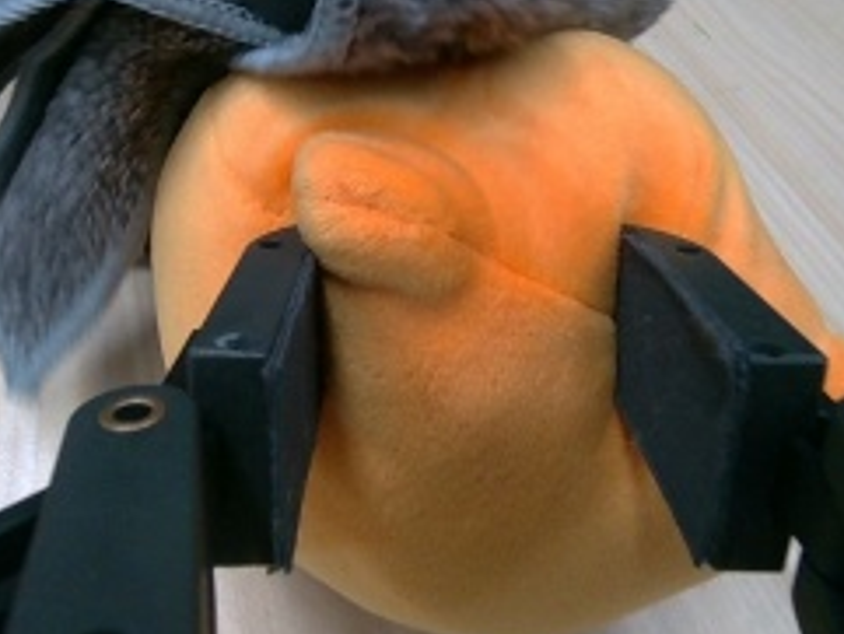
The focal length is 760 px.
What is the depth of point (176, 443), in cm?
6.0
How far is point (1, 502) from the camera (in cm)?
17.3
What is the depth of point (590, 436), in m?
0.092
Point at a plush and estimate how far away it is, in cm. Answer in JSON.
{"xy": [453, 131], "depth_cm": 9.5}
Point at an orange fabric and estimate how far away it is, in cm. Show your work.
Position in the image: (460, 180)
Edge pixels: (321, 81), (678, 589)
Size in the image = √((678 - 321)² + (589 - 81)²) = 621 px
True size ≈ 8.0 cm
Depth = focal length · true size / size in the image = 760 · 8.0 / 621 = 9.8 cm
